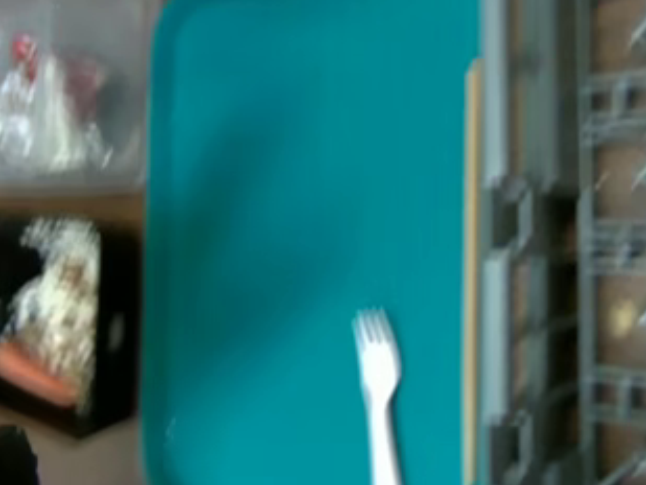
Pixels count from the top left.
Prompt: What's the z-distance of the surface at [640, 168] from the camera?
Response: 326 millimetres

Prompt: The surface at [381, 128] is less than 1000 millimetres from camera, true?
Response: yes

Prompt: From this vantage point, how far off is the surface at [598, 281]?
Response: 335 millimetres

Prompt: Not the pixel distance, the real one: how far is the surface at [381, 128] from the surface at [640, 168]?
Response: 158 millimetres

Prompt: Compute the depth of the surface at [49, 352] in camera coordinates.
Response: 656 millimetres

